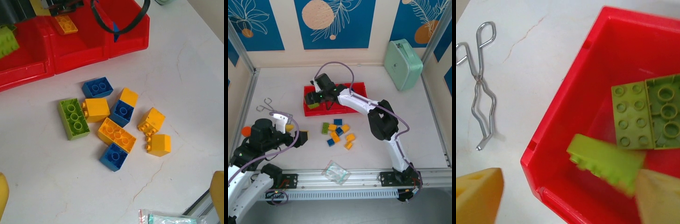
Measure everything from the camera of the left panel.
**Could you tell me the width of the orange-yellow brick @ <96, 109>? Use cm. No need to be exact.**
Around 4 cm.

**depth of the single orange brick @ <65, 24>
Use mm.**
Around 410 mm.

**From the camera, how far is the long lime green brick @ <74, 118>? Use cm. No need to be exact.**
Around 33 cm.

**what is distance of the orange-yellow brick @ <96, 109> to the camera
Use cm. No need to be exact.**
Around 34 cm.

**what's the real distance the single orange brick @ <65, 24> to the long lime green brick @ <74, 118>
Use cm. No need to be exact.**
Around 20 cm.

